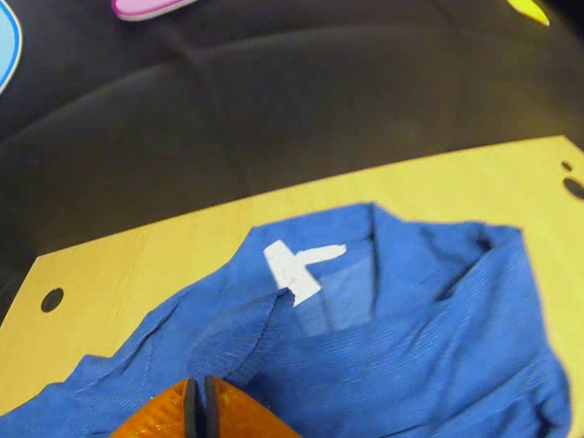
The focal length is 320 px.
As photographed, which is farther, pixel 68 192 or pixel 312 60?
pixel 68 192

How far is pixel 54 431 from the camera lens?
20.7 cm

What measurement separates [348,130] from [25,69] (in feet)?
1.42

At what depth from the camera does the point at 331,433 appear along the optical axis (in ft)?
0.62

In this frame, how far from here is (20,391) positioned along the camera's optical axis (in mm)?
258

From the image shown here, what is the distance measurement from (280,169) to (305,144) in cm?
5.8

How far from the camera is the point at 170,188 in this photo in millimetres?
448

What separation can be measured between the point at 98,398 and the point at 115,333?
106 millimetres

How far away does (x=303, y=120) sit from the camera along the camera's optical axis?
1.303 ft

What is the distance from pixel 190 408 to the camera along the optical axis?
0.307 feet

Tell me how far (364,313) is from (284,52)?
0.33 m

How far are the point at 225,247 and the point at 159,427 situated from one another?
0.34 m

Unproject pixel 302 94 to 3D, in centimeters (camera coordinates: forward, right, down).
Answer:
(36.9, 2.3, -17.6)

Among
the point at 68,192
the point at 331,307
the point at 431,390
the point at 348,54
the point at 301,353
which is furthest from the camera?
the point at 68,192

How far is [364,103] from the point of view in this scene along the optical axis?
0.39 meters

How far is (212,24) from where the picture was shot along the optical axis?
0.28 metres

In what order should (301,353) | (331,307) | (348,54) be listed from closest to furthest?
(301,353)
(331,307)
(348,54)

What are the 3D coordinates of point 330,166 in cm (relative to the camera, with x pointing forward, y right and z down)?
(46.4, 6.0, -8.8)

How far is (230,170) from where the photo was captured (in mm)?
443

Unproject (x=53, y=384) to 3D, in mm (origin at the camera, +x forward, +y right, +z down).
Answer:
(260, -293, 245)

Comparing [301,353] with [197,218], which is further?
[197,218]

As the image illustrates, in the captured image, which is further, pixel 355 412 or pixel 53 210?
pixel 53 210

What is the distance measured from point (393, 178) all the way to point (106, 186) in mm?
435
